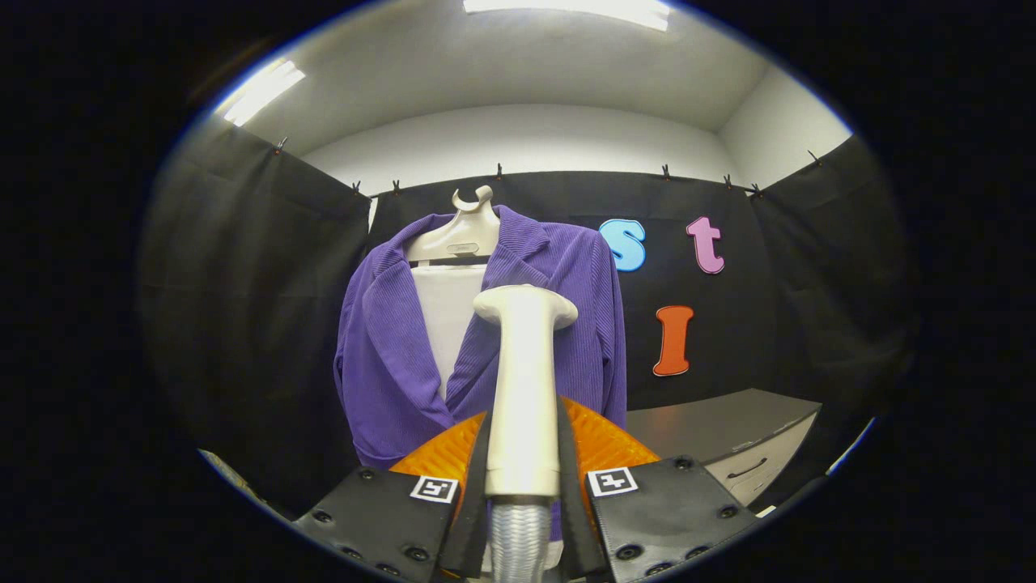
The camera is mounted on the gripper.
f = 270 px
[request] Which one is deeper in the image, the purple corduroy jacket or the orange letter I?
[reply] the orange letter I
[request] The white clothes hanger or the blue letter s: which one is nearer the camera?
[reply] the white clothes hanger
